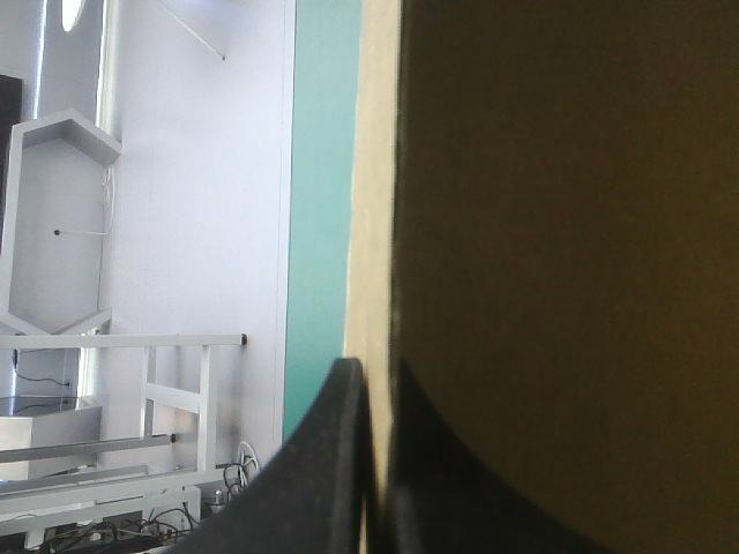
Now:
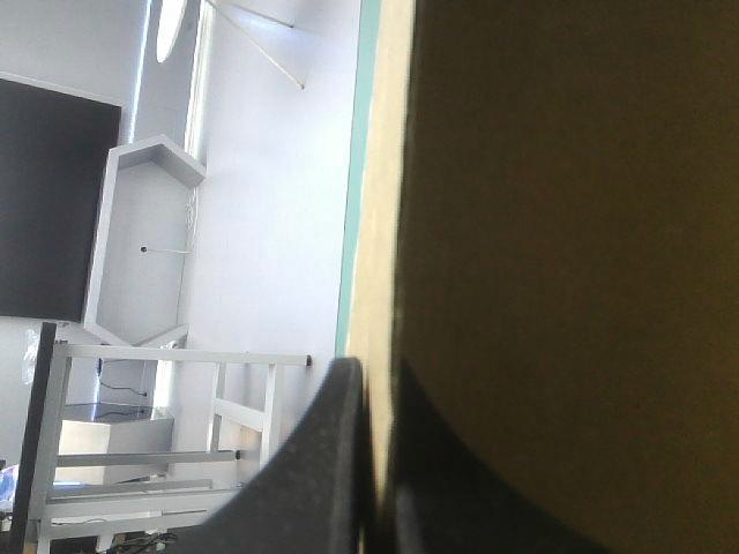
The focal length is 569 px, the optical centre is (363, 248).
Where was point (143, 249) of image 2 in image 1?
[56, 232]
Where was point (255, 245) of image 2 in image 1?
[181, 224]
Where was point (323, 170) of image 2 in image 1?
[250, 145]
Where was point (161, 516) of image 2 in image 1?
[94, 506]
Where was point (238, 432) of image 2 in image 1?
[172, 415]
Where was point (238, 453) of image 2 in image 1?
[173, 436]
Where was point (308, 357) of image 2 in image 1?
[244, 336]
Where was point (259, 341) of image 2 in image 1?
[189, 322]
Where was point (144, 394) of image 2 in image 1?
[67, 383]
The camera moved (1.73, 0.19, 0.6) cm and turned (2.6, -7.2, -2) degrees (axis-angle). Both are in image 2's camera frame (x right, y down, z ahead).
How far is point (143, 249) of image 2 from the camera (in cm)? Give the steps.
Same point in image 1: (56, 232)
Lens distortion: small
Corrected for the turn = (56, 232) rotated by (-2.6, 7.2, 2) degrees = (143, 249)
Parallax in x = 143 - 143 = 0 px, too small to triangulate
Estimated depth ≈ 537.0 cm
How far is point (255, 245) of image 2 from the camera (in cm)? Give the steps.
Same point in image 1: (181, 224)
Lens distortion: small
Corrected for the turn = (181, 224) rotated by (-2.6, 7.2, 2) degrees = (258, 245)
Parallax in x = 258 - 255 = 3 px, too small to triangulate
Estimated depth ≈ 366.6 cm
